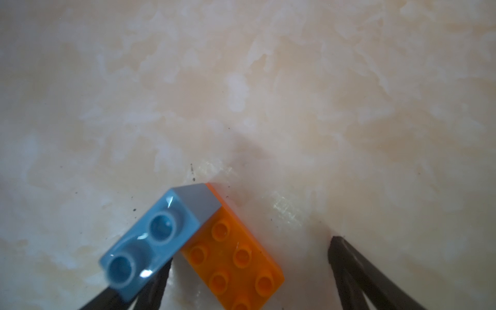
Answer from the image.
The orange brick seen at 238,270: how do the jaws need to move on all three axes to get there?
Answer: Left: 0.2 inches, down: 0.0 inches, back: 0.4 inches
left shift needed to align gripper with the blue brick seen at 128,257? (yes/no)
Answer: Yes
